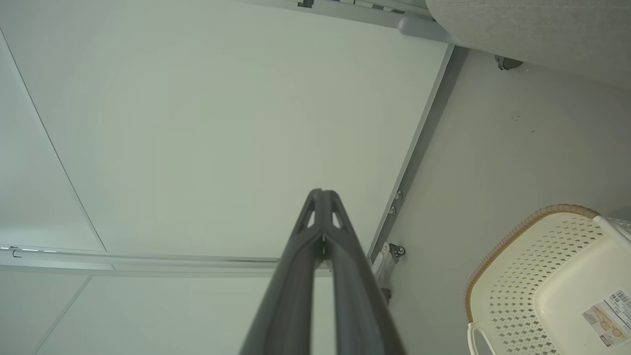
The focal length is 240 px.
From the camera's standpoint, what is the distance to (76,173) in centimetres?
80.0

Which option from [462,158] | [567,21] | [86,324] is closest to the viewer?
[567,21]

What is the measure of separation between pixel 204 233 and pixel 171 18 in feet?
2.50

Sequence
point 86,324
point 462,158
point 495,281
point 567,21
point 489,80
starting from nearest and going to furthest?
point 567,21, point 495,281, point 489,80, point 462,158, point 86,324

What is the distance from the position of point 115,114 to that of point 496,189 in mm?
1063

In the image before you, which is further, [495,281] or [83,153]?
[83,153]

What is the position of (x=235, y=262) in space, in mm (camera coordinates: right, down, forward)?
(-352, 376, 1082)

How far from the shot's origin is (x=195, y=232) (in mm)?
993

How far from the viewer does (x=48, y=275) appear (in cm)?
91.9

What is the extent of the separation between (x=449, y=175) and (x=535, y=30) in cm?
59.6

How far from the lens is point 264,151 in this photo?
813 mm

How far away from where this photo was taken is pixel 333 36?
0.64 metres

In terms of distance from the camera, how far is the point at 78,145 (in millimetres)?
748

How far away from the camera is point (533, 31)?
20.5cm

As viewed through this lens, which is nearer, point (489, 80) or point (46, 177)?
point (489, 80)

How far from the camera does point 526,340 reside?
41.1cm

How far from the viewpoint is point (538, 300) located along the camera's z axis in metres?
0.43

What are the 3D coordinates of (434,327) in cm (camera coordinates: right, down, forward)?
(38.5, 48.0, 76.7)

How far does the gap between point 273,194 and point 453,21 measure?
0.74 meters

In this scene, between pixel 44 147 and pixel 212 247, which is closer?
pixel 44 147

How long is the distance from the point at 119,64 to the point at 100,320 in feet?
2.76

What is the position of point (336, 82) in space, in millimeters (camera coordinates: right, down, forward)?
(64, -280, 704)

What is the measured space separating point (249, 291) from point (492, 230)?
83.6 centimetres
